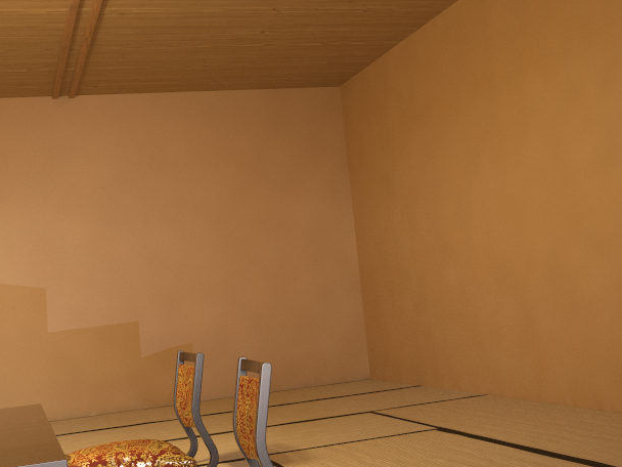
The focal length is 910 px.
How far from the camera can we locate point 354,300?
7.69 meters

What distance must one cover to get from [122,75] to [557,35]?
3217mm

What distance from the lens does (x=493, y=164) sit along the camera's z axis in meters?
5.58

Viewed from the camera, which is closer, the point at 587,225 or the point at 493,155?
the point at 587,225

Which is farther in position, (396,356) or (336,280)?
(336,280)

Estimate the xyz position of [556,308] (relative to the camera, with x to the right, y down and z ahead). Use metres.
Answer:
(1.35, 0.42, 5.06)

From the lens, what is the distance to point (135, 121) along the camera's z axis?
724cm

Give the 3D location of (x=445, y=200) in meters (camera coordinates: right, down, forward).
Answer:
(0.90, -0.22, 6.19)

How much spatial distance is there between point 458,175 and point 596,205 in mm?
1423

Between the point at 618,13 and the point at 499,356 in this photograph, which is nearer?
the point at 618,13

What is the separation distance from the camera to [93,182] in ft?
23.3

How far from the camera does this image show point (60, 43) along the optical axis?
5.77 m

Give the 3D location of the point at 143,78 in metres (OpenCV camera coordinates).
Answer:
(-1.26, -1.16, 6.84)

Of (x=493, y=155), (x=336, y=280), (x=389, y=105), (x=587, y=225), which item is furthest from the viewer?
(x=336, y=280)

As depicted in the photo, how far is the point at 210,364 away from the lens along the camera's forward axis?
7234mm

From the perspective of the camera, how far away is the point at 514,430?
436 centimetres

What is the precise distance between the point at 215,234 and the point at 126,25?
7.31ft

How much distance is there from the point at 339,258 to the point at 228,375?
1.36m

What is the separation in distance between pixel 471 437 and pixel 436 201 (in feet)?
7.75

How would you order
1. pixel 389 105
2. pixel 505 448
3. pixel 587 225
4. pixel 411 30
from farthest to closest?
pixel 389 105 → pixel 411 30 → pixel 587 225 → pixel 505 448

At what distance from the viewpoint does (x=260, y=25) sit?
5878 mm

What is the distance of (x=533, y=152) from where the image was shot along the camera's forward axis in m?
5.17

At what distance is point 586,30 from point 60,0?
2.78m
